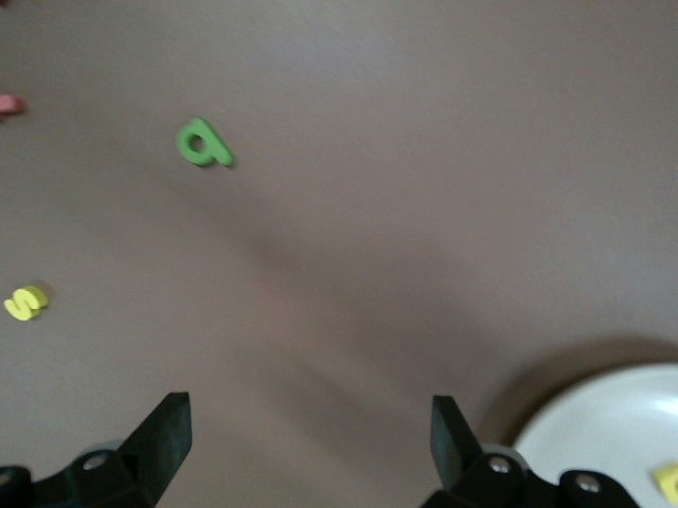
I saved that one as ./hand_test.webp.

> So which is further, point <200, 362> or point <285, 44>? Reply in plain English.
That's point <200, 362>.
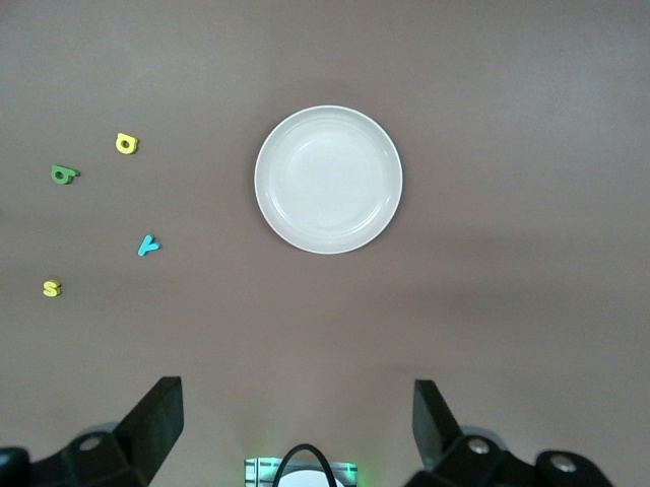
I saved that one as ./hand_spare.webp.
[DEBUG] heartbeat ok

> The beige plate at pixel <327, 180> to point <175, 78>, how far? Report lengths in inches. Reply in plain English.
9.5 inches
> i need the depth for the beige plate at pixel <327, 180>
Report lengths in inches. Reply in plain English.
21.4 inches, roughly.
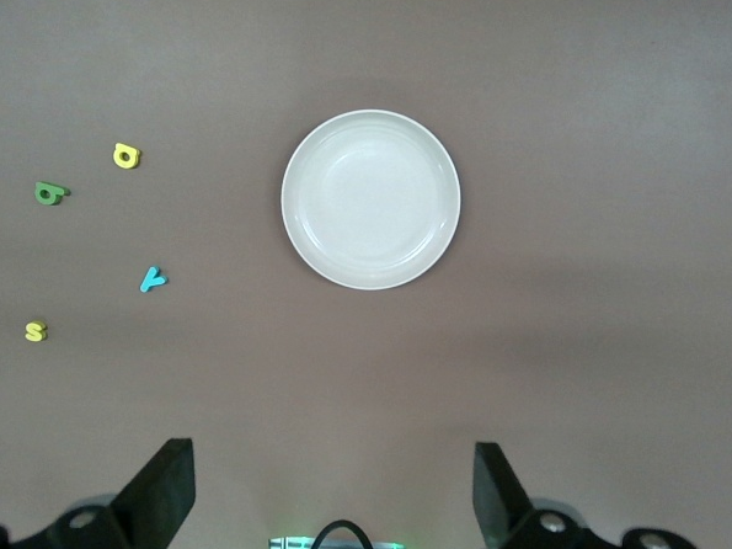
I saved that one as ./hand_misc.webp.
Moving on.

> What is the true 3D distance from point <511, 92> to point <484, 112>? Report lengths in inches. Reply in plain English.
1.4 inches
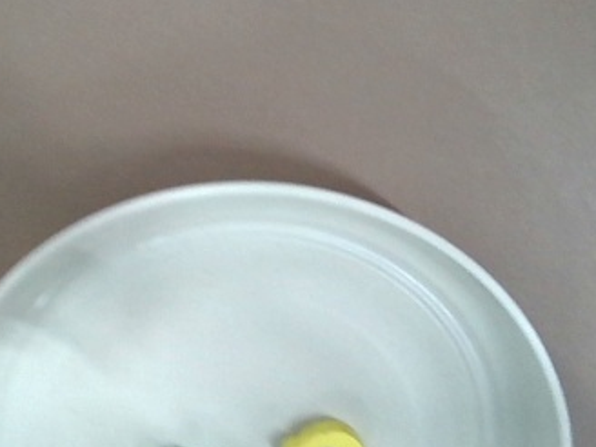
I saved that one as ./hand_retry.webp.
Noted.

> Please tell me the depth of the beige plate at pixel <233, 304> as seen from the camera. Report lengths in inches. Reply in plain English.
Approximately 8.6 inches.
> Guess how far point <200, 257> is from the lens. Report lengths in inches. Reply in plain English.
Approximately 8.3 inches.
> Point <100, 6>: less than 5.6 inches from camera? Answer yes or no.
No.
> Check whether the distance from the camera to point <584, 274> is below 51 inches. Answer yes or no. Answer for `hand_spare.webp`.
Yes.
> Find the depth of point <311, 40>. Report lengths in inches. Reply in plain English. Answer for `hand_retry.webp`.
About 8.1 inches from the camera.
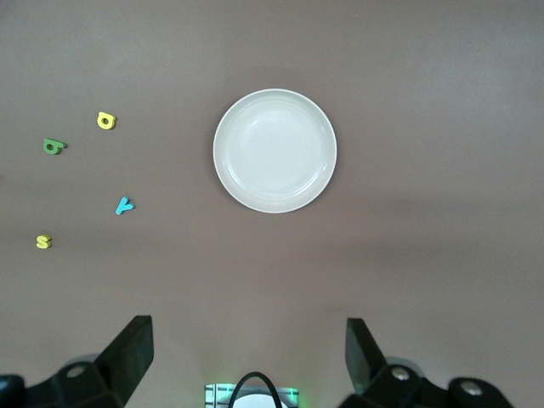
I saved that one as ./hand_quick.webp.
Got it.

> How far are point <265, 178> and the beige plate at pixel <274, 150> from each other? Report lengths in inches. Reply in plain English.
Approximately 2.0 inches.
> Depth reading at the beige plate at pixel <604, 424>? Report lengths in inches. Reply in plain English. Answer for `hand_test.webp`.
The camera is 10.9 inches from the beige plate at pixel <604, 424>.
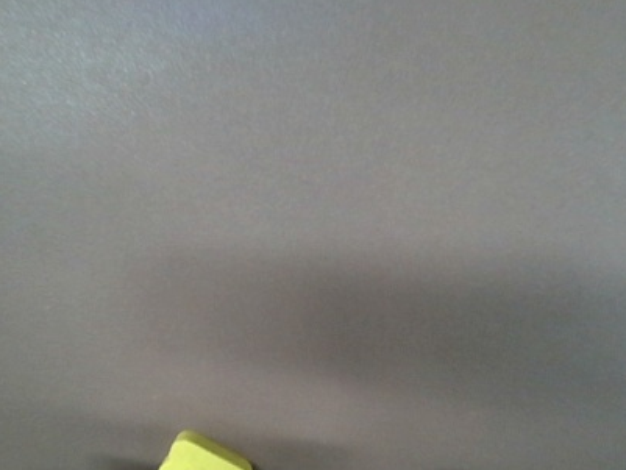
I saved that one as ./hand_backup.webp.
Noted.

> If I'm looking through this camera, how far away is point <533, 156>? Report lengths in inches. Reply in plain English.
It's 6.4 inches away.
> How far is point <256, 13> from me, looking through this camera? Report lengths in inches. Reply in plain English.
About 6.3 inches from the camera.
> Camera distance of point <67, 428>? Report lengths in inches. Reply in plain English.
6.6 inches.
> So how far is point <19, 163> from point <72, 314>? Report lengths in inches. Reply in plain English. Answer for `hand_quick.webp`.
Roughly 11.7 inches.
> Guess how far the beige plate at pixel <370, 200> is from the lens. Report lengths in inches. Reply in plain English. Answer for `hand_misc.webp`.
Roughly 21.4 inches from the viewpoint.
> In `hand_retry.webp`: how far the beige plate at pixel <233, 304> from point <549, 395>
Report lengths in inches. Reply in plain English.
Looks like 3.9 inches.
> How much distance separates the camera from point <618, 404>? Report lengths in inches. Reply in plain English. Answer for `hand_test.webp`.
Approximately 10.7 inches.
